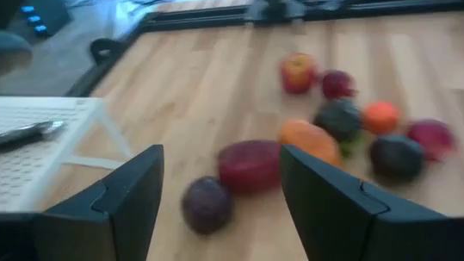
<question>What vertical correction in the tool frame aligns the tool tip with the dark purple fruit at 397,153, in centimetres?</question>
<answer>down by 9.2cm</answer>
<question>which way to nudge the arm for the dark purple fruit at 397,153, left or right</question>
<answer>right</answer>
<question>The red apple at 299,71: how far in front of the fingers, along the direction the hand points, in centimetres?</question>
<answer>33.4cm</answer>
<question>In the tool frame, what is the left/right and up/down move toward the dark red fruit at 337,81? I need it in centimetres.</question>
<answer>right by 19.3cm, down by 4.8cm</answer>
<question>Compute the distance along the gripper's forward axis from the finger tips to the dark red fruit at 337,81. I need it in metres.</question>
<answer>0.308m</answer>
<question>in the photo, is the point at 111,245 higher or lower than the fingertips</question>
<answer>lower</answer>
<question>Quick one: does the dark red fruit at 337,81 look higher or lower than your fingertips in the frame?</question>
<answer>higher</answer>
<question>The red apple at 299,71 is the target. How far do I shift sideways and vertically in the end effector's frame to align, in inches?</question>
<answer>right by 5.6in, down by 1.5in</answer>
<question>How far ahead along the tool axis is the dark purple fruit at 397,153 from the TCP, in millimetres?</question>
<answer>168mm</answer>
